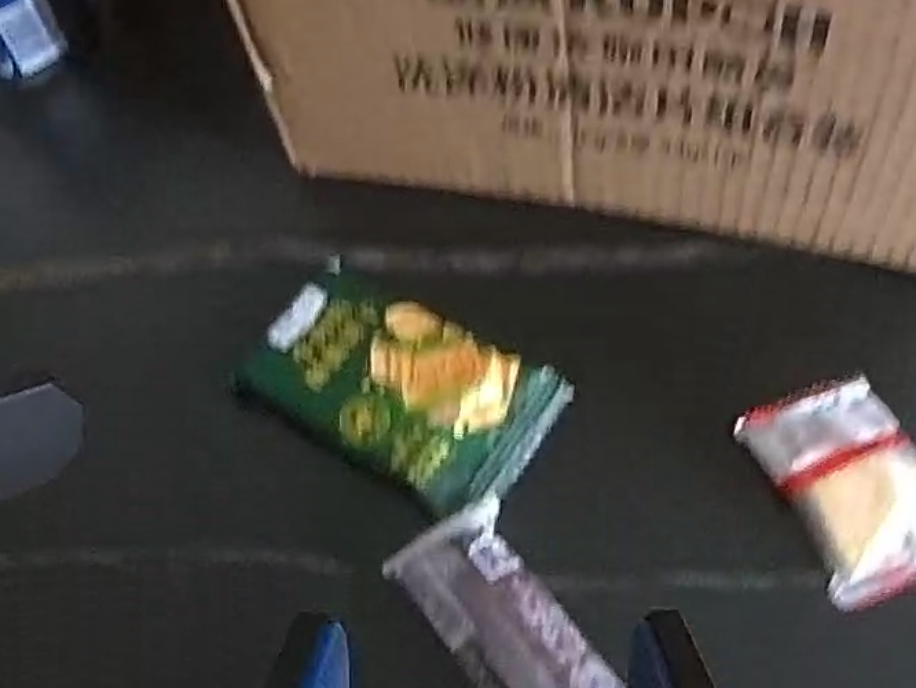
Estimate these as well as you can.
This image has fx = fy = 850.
- If you crop this photo from the top edge downward, is the white packet at (875, 511) the last of the two to be cut away, compared with the green cracker packet at (387, 380)?
- Yes
- In a pixel editor, which arrow, right or left, would you hold to drag a marker placed on the green cracker packet at (387, 380) over to the white packet at (875, 511)?
- Right
- Which sits closer to the frame's right border: the white packet at (875, 511) or the green cracker packet at (387, 380)?
- The white packet
